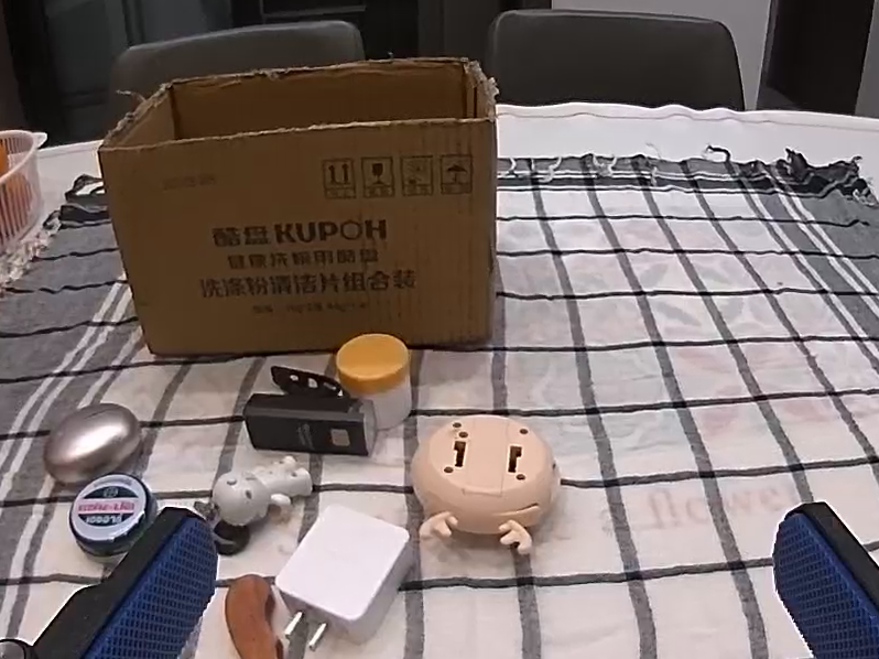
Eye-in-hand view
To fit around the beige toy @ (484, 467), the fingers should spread 6.9 cm.
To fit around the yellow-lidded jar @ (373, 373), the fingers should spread 3.7 cm.
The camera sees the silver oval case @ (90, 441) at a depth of 32.1 cm.
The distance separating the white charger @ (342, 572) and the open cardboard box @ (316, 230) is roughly 18.9 cm.
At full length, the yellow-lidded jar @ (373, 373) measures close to 5.5 cm.
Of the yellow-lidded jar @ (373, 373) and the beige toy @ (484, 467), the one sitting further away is the yellow-lidded jar.
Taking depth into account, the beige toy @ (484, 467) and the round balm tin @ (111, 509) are 19.0 cm apart.
